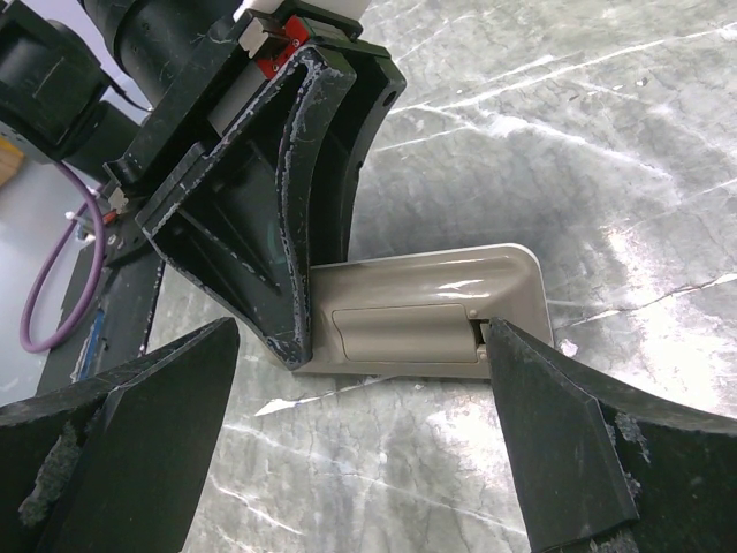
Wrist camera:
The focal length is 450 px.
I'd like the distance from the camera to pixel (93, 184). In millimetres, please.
Approximately 432 mm.
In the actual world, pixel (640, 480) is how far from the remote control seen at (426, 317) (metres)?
roughly 0.102 m
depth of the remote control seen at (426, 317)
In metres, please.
The camera is 0.160 m from the remote control seen at (426, 317).
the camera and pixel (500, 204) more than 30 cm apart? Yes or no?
no
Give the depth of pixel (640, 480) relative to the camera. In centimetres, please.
Estimated at 6.1 cm.
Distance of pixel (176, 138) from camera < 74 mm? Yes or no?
no
